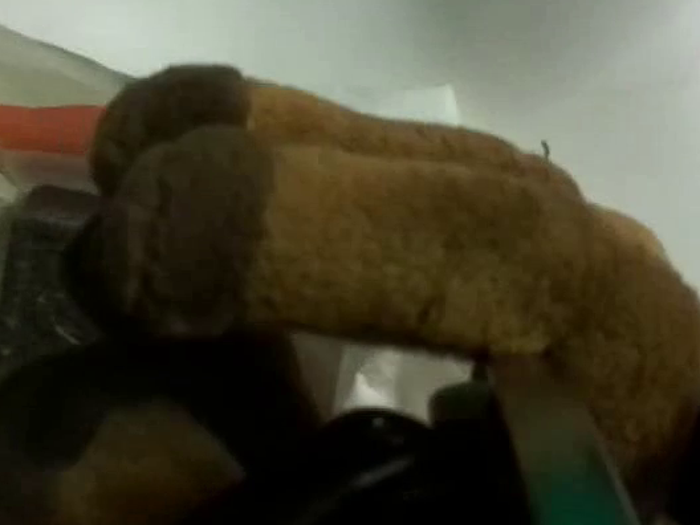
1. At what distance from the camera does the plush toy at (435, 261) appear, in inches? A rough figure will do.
5 inches
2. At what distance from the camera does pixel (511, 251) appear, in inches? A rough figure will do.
5 inches
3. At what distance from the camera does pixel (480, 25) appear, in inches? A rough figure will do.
12 inches
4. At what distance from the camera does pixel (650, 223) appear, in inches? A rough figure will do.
12 inches
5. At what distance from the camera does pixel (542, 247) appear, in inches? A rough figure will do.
5 inches
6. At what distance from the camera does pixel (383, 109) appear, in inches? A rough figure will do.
12 inches
